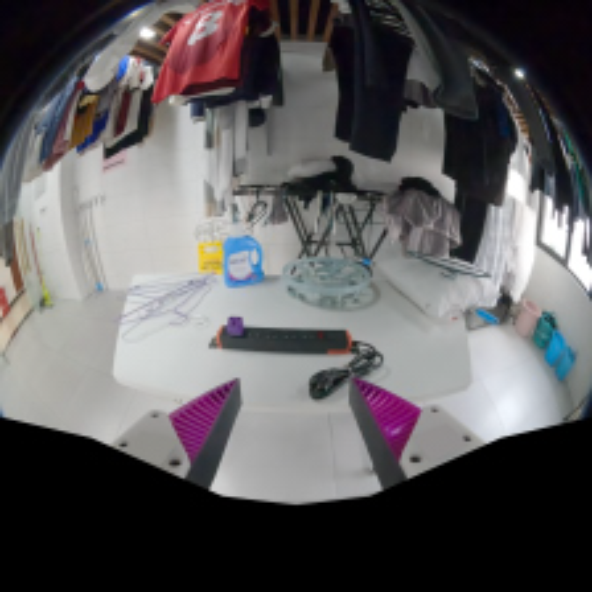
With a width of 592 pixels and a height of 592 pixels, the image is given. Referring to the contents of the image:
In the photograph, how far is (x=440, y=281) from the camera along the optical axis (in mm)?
655

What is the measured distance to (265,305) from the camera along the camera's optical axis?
74.8 cm

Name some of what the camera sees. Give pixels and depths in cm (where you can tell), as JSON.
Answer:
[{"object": "black charger", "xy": [336, 376], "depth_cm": 43.9}, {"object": "blue detergent bottle", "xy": [241, 260], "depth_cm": 81.1}, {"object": "white desk", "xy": [157, 358], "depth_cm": 49.5}, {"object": "wire rack", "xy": [331, 265]}, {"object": "black power strip", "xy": [297, 336], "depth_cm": 55.0}]

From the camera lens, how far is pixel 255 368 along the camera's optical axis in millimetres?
502

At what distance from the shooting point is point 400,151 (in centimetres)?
154.1

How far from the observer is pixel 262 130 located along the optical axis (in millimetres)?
1430

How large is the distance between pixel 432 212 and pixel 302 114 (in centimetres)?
120.4

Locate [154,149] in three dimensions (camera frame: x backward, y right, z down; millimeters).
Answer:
(-1414, -1242, -1277)

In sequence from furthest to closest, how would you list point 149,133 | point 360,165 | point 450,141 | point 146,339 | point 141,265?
point 141,265, point 360,165, point 149,133, point 450,141, point 146,339

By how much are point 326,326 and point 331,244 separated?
132.8 cm

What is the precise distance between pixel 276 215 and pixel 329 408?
1.397m

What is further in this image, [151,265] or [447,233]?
[151,265]

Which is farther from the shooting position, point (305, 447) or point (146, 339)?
point (305, 447)

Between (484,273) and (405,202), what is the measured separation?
730mm

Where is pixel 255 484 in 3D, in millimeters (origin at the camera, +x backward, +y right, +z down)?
(-808, -199, 916)

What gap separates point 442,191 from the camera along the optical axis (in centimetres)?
170.2

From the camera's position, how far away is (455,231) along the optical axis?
48.37 inches

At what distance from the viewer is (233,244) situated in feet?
2.545
